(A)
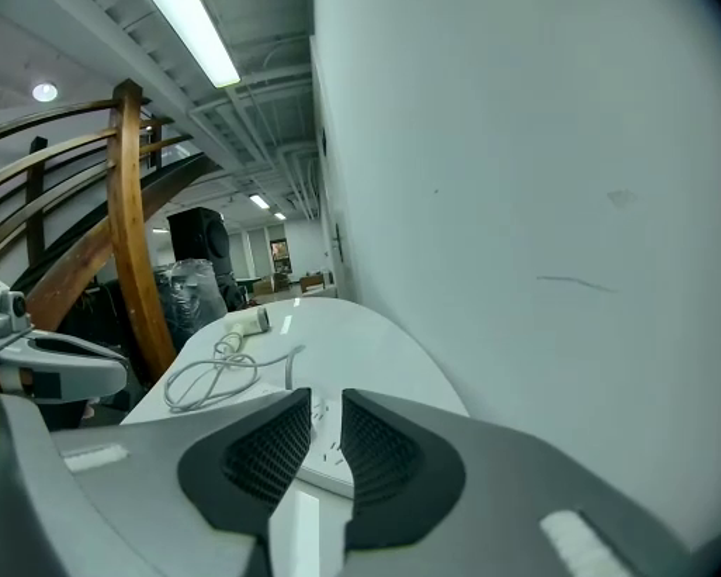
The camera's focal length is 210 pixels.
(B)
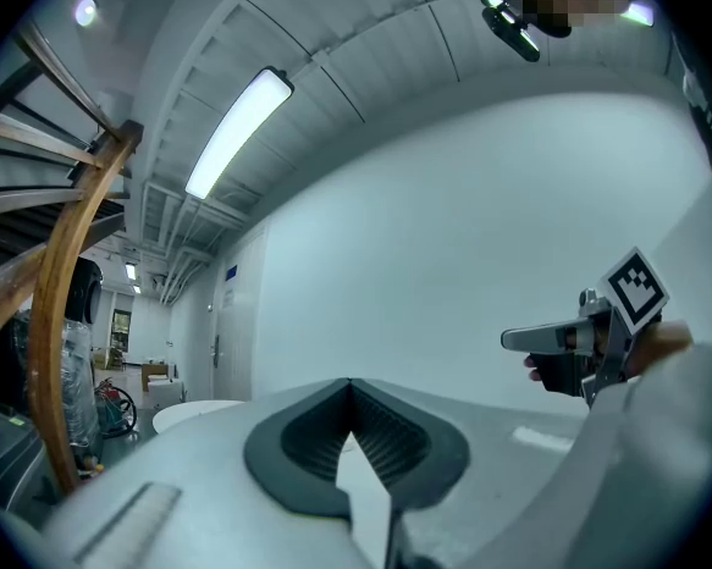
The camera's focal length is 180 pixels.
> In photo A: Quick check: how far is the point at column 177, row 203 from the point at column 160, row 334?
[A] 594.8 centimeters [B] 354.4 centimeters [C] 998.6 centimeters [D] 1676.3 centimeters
[B] 354.4 centimeters
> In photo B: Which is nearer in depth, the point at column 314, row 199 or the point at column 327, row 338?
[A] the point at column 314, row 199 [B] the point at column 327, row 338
[B] the point at column 327, row 338
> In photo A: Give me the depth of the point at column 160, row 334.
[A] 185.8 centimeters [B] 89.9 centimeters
[B] 89.9 centimeters
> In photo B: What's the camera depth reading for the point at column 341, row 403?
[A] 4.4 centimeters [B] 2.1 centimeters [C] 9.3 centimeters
[C] 9.3 centimeters
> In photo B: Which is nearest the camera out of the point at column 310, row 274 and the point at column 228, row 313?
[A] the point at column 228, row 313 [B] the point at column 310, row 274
[B] the point at column 310, row 274
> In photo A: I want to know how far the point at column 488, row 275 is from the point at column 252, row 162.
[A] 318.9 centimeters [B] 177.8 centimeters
[A] 318.9 centimeters
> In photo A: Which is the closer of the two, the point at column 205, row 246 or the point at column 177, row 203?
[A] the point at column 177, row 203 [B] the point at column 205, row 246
[B] the point at column 205, row 246
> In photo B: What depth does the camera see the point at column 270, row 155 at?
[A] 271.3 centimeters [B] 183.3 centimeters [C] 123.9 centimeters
[C] 123.9 centimeters
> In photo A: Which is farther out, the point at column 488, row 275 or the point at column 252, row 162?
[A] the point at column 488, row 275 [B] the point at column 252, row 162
[B] the point at column 252, row 162
